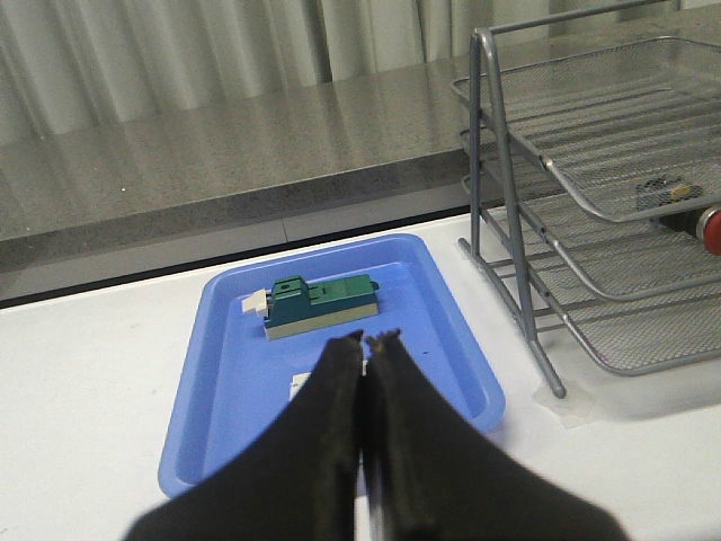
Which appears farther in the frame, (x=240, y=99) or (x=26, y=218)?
(x=240, y=99)

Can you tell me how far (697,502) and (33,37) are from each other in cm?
129.5

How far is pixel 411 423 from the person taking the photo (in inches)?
3.10

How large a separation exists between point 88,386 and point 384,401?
0.562 m

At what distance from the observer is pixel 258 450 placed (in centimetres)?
7.4

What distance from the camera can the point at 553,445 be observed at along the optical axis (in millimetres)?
401

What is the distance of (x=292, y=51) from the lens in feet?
3.864

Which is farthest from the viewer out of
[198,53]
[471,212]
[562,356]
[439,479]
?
[198,53]

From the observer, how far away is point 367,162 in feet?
2.363

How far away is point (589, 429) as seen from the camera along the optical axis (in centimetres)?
40.7

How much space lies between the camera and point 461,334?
48.0 centimetres

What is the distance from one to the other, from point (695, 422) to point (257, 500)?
0.426 meters

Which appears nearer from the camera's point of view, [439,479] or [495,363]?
[439,479]

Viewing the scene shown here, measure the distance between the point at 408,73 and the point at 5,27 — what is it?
808 millimetres

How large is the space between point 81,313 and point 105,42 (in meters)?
0.686

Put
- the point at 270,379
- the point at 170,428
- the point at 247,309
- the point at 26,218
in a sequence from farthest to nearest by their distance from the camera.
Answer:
the point at 26,218 > the point at 247,309 > the point at 270,379 > the point at 170,428

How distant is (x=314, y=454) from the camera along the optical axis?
0.237 feet

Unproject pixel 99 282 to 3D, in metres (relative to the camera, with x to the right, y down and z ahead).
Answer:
(-0.353, 0.050, 0.749)

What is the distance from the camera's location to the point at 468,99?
0.559 metres

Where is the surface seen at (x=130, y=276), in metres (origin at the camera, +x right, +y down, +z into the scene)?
(-0.313, 0.042, 0.751)

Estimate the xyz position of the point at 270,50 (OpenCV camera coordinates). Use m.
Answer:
(-0.195, -0.420, 1.194)

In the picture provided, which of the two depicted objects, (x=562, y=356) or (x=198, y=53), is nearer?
(x=562, y=356)

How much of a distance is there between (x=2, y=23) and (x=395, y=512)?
4.390 feet
